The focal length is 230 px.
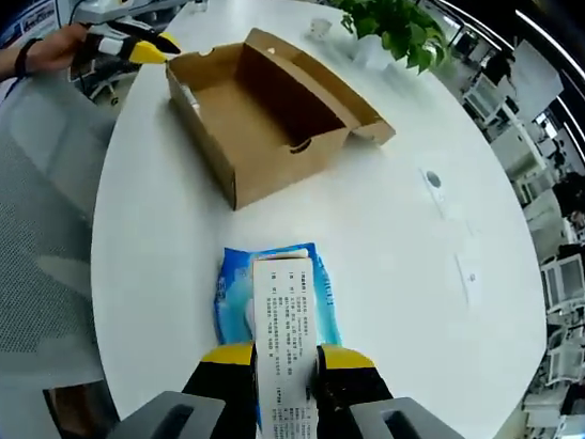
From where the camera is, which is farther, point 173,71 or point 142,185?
point 173,71

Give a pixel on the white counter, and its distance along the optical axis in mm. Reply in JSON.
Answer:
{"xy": [384, 232], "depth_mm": 313}

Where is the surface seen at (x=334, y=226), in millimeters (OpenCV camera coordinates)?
(55, 10, 298)

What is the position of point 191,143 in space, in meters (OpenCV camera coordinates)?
(-0.150, -0.118, 0.306)

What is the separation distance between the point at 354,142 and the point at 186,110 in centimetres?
28.2

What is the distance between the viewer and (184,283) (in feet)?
0.739

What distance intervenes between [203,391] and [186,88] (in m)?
0.430

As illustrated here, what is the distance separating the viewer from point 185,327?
0.672 ft

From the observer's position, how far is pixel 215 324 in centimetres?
21.5

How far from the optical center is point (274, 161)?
0.227 meters

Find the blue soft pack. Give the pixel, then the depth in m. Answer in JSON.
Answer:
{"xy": [234, 302], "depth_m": 0.201}

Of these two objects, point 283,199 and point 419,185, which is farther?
point 419,185

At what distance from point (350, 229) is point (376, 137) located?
0.513 feet

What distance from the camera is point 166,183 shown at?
271 mm

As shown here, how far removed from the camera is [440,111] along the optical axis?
0.584 m

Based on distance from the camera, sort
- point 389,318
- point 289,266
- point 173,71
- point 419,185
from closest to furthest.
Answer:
point 289,266 < point 389,318 < point 173,71 < point 419,185

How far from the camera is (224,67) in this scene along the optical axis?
35.5 centimetres

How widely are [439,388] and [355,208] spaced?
32.5 cm

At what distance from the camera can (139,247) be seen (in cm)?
22.8
